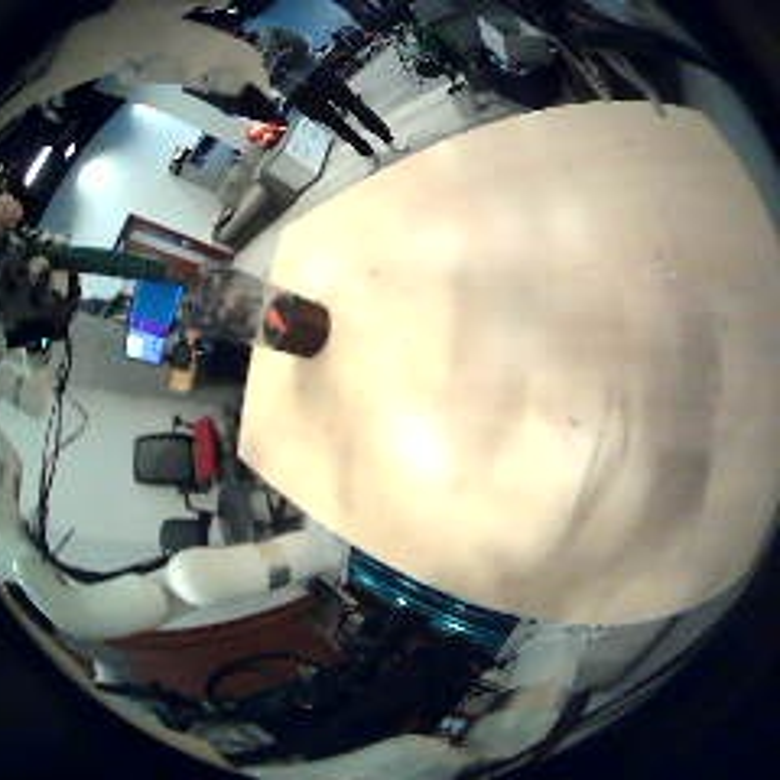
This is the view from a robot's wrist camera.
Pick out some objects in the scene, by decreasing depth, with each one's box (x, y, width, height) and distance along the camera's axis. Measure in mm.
- red chair: [133, 416, 88, 94], 1635 mm
- computer monitor: [127, 280, 58, 84], 1362 mm
- clear plastic bottle: [182, 266, 150, 92], 341 mm

